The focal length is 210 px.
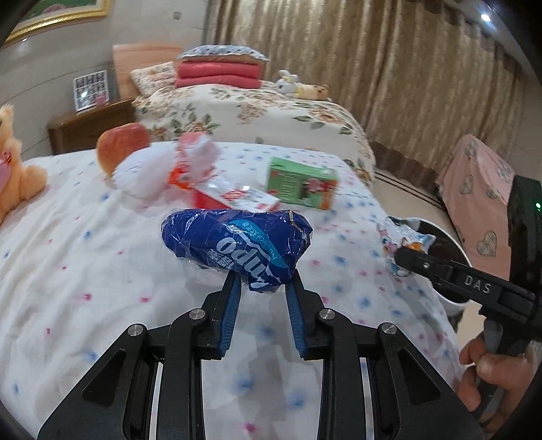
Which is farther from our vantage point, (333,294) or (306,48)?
(306,48)

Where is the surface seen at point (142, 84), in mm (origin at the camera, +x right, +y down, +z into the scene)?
(-828, -965, 1045)

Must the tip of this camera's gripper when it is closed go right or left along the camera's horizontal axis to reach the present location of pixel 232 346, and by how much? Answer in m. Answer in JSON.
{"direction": "left", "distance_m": 0.019}

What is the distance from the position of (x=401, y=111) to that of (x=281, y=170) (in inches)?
78.28

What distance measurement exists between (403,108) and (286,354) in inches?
84.31

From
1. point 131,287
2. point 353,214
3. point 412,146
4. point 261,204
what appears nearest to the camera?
point 131,287

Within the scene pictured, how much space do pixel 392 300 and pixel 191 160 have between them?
0.760 feet

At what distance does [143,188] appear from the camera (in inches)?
8.42

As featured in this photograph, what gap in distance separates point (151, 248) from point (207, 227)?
10.2 centimetres

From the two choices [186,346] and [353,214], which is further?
[353,214]

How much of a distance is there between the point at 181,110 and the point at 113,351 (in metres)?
1.213

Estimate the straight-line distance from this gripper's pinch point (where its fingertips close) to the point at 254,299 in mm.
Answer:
37

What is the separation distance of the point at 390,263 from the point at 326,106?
3.481 feet

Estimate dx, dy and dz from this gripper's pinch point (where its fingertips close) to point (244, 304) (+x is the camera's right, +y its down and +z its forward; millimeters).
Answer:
(-13, 29, 22)

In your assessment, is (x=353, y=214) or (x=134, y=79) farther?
(x=134, y=79)

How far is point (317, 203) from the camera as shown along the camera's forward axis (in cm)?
25.8

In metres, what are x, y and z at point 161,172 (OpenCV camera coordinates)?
(-0.124, -0.062, 0.236)

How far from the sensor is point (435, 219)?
1313 millimetres

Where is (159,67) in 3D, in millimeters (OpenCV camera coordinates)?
(-794, -1217, 1156)

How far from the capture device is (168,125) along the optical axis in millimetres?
1030

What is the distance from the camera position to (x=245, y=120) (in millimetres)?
909

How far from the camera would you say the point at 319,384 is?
107mm

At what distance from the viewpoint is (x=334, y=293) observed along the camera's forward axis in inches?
6.66

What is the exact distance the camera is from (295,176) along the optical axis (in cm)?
23.7

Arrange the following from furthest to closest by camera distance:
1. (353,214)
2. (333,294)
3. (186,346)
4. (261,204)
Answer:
(353,214) > (261,204) > (333,294) > (186,346)

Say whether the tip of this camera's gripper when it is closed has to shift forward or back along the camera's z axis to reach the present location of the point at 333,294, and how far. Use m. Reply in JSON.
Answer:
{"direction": "forward", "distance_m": 0.038}

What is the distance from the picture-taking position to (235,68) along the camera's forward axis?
106.5cm
